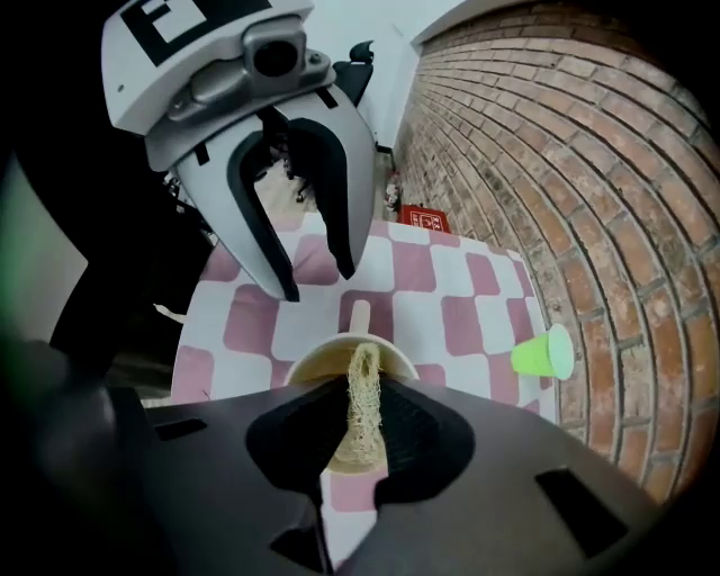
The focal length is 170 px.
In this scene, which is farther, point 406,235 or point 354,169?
point 406,235

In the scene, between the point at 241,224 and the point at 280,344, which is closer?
the point at 241,224

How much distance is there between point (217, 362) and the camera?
0.159 m

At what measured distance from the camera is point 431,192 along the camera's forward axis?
801 millimetres

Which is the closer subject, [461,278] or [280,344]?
[280,344]

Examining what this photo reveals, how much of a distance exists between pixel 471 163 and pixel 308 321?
0.749m

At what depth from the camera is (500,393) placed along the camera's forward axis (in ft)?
0.601

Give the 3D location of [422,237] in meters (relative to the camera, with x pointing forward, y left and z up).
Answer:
(0.280, -0.105, 0.092)

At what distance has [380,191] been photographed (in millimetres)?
1524

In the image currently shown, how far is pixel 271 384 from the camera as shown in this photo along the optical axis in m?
0.162

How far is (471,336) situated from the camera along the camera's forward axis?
0.215 metres

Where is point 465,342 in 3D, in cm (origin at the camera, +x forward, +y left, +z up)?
(21.0, -14.3, -7.1)

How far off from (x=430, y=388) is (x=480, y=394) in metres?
0.179

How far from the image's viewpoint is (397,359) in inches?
4.70

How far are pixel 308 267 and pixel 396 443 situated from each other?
0.214m

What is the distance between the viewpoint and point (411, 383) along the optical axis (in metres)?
0.095

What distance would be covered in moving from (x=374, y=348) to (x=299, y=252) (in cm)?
18.3
